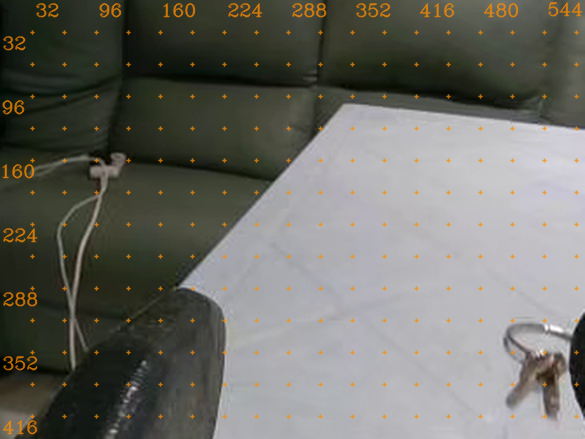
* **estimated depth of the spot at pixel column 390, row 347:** 337 millimetres
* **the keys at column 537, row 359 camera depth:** 328 millimetres
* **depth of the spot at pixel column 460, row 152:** 758 millimetres
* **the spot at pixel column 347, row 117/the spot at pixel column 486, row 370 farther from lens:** the spot at pixel column 347, row 117
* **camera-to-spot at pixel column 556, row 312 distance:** 384 millimetres
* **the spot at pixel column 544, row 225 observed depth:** 536 millimetres
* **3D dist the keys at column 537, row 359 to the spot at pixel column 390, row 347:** 71 millimetres
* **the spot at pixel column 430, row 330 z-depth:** 357 millimetres
